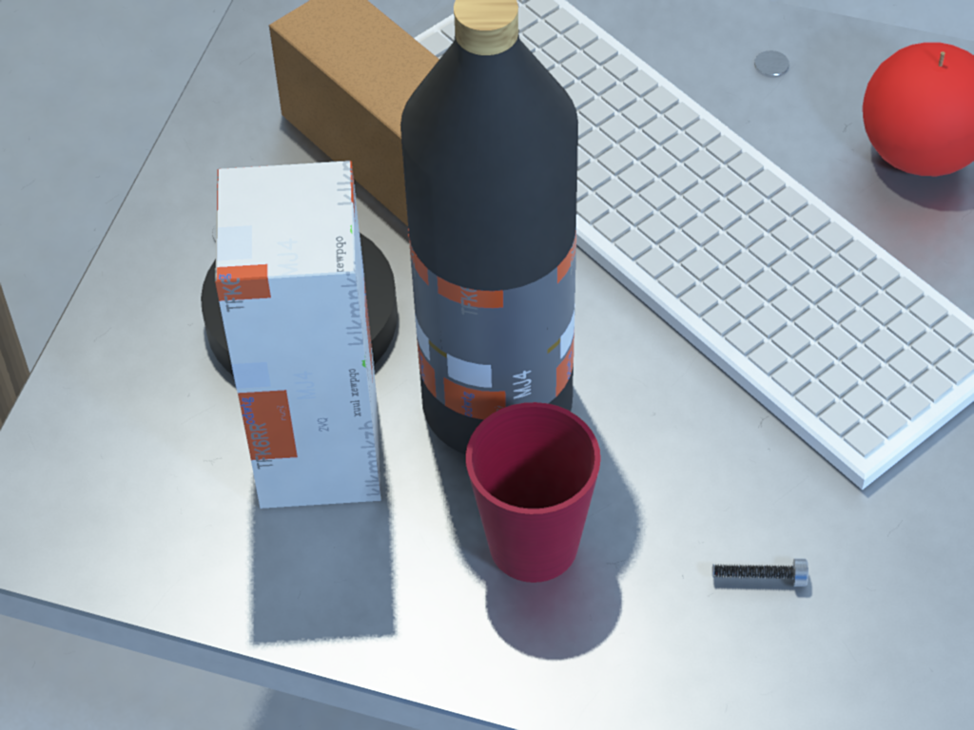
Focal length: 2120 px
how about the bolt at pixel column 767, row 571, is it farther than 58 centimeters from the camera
yes
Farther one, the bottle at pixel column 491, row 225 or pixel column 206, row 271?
pixel column 206, row 271
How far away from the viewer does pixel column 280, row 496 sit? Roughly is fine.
118 centimeters
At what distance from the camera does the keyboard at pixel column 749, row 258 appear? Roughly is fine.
127 centimeters
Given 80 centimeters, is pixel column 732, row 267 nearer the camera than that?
no
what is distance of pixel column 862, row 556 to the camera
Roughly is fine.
116 centimeters
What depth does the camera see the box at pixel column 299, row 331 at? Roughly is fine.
106 centimeters
